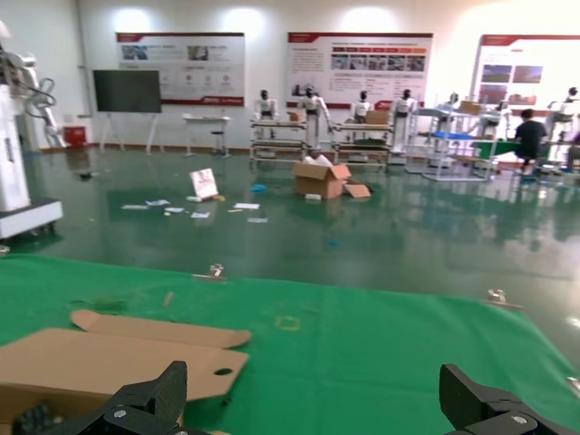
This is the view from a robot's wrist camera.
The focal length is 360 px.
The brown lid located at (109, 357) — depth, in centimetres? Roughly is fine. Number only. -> 50
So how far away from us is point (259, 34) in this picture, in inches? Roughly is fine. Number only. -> 256
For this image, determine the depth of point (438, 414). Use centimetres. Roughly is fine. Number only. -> 44
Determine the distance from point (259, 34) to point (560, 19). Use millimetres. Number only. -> 5028
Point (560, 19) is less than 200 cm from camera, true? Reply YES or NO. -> NO.
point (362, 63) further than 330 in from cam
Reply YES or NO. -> NO.
